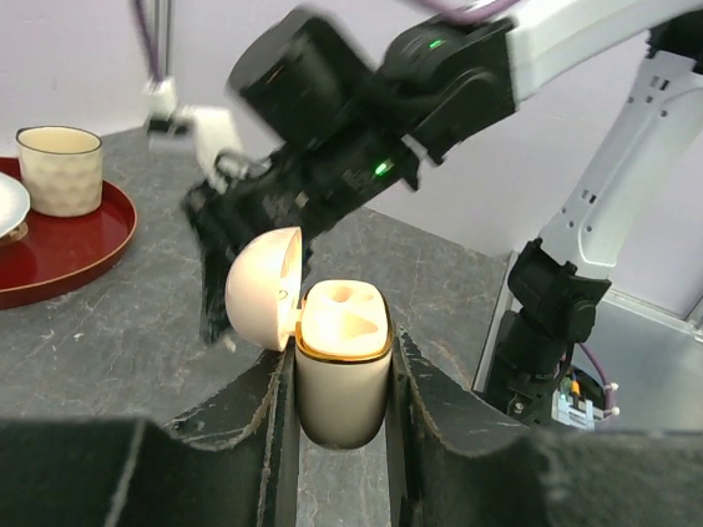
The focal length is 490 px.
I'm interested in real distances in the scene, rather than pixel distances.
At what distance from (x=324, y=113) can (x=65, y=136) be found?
470mm

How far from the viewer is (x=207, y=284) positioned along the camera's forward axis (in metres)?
0.362

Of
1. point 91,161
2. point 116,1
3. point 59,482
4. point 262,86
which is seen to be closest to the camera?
point 59,482

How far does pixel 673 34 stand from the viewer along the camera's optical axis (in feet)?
1.205

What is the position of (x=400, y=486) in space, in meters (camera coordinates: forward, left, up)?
(0.093, -0.010, -0.043)

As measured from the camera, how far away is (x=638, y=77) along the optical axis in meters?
0.403

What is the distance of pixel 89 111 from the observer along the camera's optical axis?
0.828 metres

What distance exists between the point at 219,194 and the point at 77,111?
0.643 m

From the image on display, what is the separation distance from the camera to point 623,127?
1.352 ft

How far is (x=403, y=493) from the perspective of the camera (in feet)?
0.298

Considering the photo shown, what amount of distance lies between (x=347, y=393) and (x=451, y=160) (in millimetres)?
729

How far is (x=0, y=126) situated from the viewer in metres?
0.700

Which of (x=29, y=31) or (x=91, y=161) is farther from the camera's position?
(x=29, y=31)

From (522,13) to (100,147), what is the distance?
19.73 inches

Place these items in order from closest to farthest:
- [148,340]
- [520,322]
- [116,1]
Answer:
1. [148,340]
2. [520,322]
3. [116,1]

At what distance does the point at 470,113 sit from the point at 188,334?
0.339m

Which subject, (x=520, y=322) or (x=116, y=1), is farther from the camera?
(x=116, y=1)

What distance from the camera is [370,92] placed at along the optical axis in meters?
0.285

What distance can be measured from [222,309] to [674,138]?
0.385 metres

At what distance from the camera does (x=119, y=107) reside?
2.903 feet

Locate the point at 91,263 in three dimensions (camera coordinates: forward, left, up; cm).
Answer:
(53.2, 28.5, 0.0)

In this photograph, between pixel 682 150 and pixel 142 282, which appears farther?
pixel 142 282

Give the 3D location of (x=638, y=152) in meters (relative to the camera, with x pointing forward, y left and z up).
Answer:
(0.404, -0.239, 0.092)
